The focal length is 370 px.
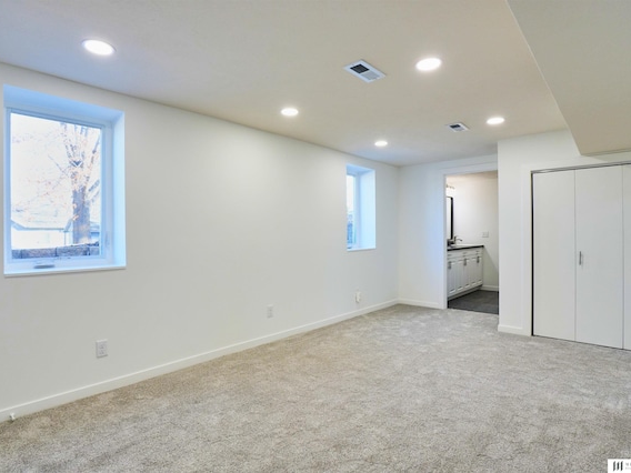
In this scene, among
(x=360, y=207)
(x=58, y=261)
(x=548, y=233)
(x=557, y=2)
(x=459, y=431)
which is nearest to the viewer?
(x=557, y=2)

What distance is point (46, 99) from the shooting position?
2646 mm

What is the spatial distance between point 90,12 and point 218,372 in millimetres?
2713

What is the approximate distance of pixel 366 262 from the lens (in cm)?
560

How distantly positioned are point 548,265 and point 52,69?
5.04 m

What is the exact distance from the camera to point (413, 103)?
3239 mm

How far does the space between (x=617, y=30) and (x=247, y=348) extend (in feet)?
11.9

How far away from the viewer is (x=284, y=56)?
236cm

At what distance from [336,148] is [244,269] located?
2114mm

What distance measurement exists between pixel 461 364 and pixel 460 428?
47.2 inches

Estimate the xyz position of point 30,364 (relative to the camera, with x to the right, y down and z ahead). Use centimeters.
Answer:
(-195, 88, 250)

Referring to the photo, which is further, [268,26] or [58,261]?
[58,261]

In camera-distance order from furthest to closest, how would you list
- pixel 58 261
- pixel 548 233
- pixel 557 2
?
pixel 548 233 > pixel 58 261 > pixel 557 2

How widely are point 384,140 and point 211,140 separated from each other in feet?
6.84

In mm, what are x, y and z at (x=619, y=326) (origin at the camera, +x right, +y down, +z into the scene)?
(3142, 937, 3940)

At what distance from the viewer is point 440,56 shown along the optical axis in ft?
7.74

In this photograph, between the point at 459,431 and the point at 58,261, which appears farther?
the point at 58,261

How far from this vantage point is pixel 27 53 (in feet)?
7.45

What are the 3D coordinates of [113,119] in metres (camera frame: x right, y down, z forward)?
(-1.69, -0.98, 3.07)

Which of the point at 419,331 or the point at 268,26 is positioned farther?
the point at 419,331

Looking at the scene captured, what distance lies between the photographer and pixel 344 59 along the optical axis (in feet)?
7.89

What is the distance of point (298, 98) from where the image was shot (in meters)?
3.10

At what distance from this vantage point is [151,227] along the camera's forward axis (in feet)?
10.3
